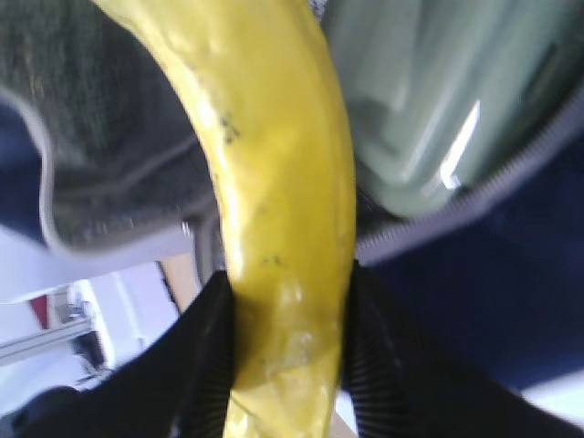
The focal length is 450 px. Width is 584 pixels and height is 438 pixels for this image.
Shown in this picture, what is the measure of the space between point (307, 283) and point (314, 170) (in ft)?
0.082

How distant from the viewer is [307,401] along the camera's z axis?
0.107 metres

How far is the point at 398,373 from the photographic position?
0.071 m

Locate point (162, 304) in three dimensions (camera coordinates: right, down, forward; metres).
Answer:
(-0.553, 0.431, 1.894)

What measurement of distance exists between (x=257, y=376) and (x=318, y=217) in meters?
0.042

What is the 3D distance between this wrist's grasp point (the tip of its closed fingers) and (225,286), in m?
0.023

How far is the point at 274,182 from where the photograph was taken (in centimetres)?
8.9

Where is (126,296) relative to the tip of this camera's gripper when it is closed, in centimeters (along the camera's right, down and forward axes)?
(-68.8, 36.1, 172.9)

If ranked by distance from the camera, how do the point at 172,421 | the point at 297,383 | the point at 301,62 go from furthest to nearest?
the point at 297,383, the point at 301,62, the point at 172,421

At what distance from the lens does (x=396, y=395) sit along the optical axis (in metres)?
0.068

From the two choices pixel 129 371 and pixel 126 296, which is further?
pixel 126 296

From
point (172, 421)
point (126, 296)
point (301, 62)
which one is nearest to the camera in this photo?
point (172, 421)

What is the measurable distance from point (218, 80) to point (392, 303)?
5.8 cm

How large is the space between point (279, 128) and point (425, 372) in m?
0.050

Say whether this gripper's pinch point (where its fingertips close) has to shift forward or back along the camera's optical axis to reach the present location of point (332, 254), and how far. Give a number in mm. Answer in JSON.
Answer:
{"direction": "back", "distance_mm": 25}

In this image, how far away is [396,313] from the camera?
0.092 metres

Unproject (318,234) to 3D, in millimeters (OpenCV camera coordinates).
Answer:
(5, 7, 94)

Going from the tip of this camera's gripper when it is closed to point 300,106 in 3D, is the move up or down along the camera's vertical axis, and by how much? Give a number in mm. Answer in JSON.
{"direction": "up", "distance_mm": 44}

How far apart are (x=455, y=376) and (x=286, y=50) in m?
0.063

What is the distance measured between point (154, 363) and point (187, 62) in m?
0.054

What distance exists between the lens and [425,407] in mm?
62

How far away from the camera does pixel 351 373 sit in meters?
0.105

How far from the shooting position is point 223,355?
0.299ft

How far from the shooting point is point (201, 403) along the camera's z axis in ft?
0.233

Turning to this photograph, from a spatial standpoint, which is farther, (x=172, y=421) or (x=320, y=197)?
(x=320, y=197)

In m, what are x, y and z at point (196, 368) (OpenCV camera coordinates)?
(-0.016, 0.027, 0.073)
